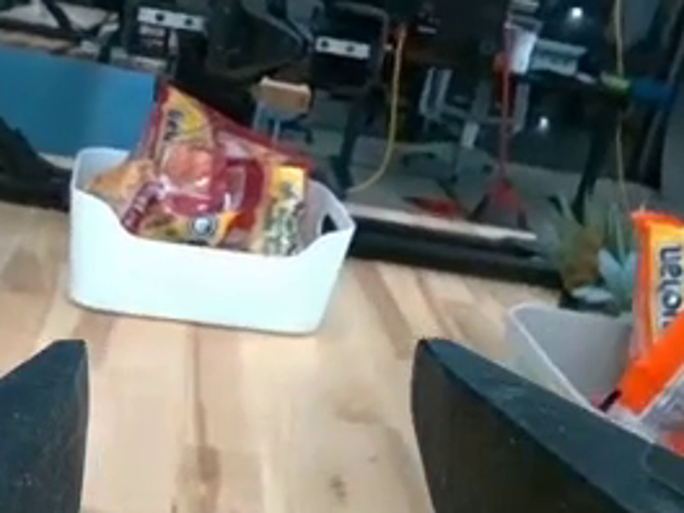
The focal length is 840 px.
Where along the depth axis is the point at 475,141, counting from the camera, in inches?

187.2in

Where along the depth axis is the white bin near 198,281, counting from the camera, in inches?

21.9in

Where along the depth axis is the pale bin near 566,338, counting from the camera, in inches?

20.1in

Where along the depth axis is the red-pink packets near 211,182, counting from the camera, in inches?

22.9in

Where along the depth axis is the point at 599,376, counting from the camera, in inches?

20.4in

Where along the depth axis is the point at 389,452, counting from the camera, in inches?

18.8in

